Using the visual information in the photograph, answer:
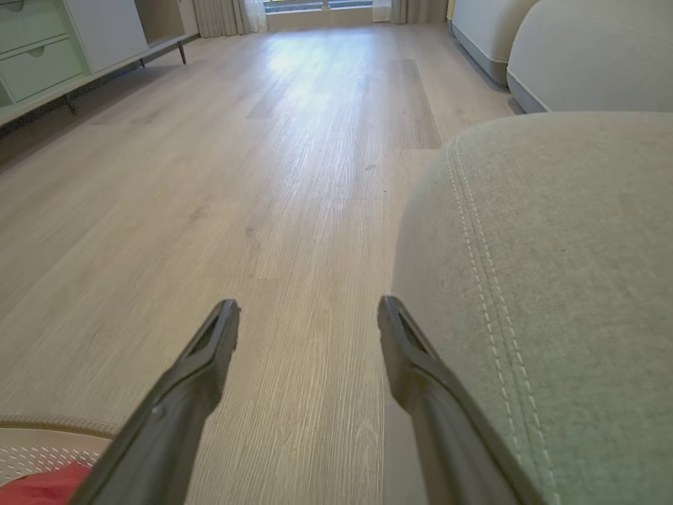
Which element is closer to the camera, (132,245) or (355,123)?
(132,245)

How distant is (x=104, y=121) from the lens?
1.46 metres

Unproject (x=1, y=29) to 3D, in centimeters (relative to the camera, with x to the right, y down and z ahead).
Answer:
(-112.7, -75.4, 102.7)

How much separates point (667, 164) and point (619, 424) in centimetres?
18.0

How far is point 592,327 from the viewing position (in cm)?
14.3

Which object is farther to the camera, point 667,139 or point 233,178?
point 233,178

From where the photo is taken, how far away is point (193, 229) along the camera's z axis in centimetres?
80.8

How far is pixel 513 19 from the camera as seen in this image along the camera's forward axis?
1.29m

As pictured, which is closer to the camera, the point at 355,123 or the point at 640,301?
the point at 640,301

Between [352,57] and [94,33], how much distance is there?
4.313 feet

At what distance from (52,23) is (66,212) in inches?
35.73

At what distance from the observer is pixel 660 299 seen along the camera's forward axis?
144 mm

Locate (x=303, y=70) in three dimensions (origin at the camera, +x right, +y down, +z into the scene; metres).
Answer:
(-0.182, -0.988, 1.875)

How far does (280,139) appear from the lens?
119.0 cm

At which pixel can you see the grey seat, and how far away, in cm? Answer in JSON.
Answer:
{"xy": [615, 281], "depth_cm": 15.5}

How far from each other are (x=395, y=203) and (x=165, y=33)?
192.8 centimetres

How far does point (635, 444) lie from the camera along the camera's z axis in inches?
4.34

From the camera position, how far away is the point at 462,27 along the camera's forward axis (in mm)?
1876
